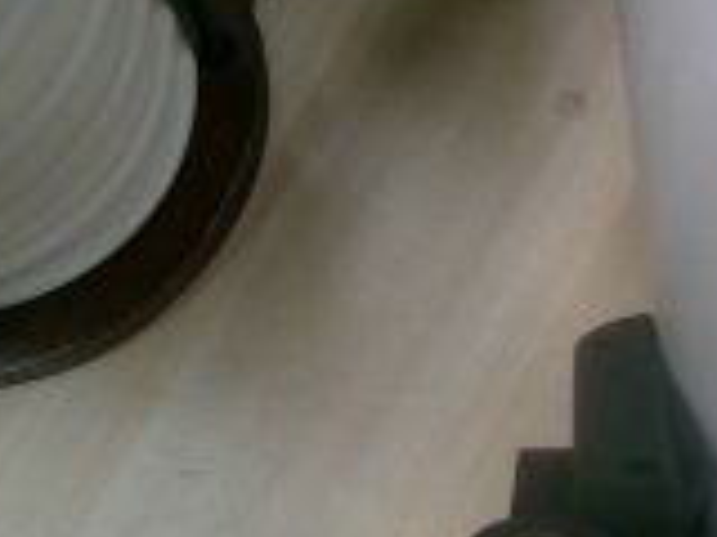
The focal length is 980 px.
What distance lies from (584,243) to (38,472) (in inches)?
4.22

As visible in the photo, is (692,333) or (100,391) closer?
(692,333)

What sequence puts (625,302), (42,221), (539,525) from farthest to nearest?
(625,302), (42,221), (539,525)

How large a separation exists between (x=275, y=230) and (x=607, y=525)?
126mm

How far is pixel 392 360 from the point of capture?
0.607 ft

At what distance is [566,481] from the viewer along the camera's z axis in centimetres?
8.5

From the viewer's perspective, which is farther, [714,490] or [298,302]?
[298,302]

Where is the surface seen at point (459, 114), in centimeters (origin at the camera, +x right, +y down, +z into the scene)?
(2.0, -3.0, 19.4)

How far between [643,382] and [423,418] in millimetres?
92

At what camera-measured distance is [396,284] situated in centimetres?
18.8

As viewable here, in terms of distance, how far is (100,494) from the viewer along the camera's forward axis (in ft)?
0.610

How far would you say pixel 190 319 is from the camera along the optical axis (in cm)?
19.1

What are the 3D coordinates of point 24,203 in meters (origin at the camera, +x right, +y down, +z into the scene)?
(-0.046, -0.009, 0.154)

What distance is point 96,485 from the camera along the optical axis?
186mm

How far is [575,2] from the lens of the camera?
7.74 inches

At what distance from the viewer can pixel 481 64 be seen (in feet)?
0.642

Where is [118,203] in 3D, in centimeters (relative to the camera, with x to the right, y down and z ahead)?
(-3.7, -1.0, 17.3)

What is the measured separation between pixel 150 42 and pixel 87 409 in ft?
0.222

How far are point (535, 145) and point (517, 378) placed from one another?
0.046 metres

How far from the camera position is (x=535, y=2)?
0.648ft

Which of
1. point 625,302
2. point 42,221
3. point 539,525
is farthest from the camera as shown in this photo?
point 625,302

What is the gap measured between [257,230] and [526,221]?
0.051 m

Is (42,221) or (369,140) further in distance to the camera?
(369,140)
